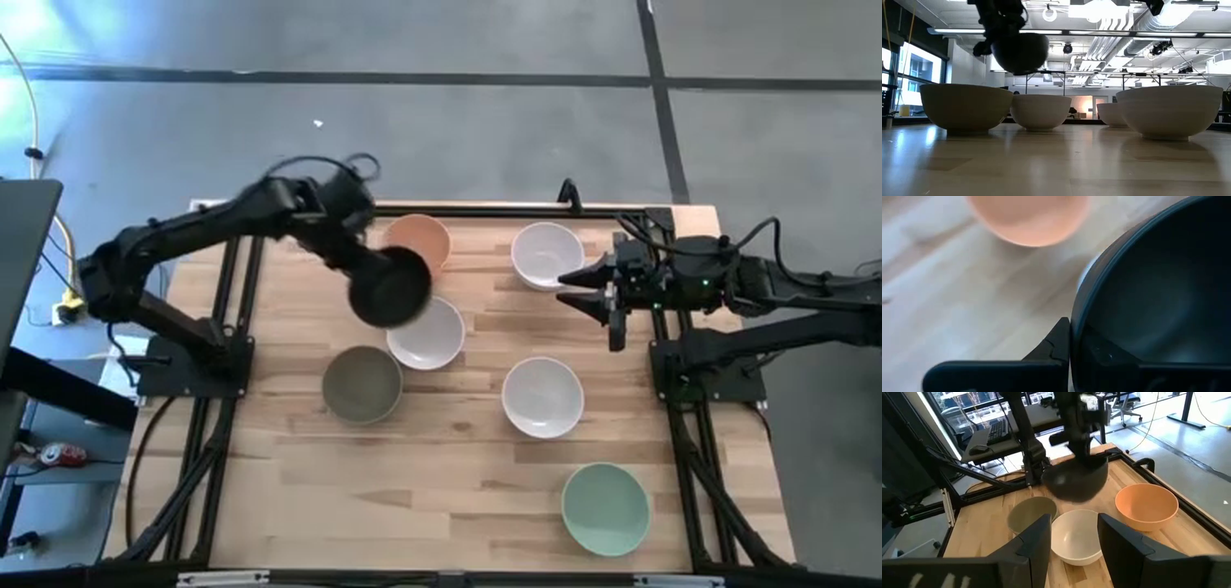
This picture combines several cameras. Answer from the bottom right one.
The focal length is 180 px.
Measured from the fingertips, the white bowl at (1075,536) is 392 millimetres away.
